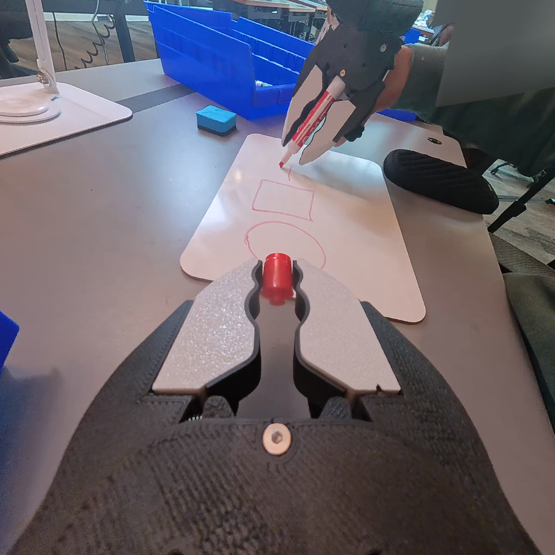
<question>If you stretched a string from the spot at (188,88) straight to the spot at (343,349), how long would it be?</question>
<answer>Approx. 623 mm.</answer>
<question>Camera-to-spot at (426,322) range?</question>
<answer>Approx. 215 mm.</answer>
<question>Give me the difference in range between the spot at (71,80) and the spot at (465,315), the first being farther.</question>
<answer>Approx. 182 mm.</answer>
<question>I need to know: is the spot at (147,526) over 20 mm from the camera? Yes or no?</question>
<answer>Yes.</answer>
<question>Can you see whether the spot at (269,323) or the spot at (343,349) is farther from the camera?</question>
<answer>The spot at (269,323).</answer>
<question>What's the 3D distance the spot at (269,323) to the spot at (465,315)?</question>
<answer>Approx. 193 mm.</answer>
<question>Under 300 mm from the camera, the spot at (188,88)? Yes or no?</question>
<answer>No.</answer>
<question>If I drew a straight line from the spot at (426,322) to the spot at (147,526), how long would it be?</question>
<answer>Approx. 236 mm.</answer>
